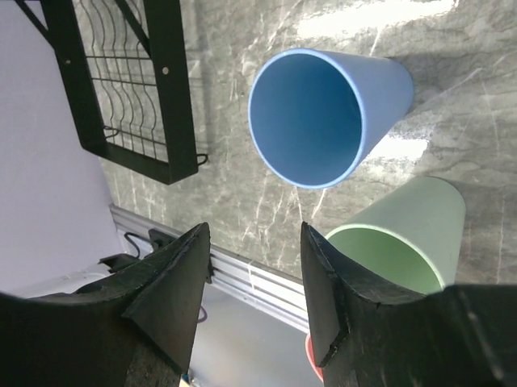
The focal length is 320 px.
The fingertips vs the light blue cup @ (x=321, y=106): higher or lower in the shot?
The fingertips are lower in the shot.
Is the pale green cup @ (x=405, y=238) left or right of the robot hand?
Hmm, right.
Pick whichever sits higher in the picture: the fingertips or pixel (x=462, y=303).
In the picture, the fingertips appear higher than pixel (x=462, y=303).
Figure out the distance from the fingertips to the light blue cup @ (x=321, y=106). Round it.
The light blue cup @ (x=321, y=106) is 16 cm away.
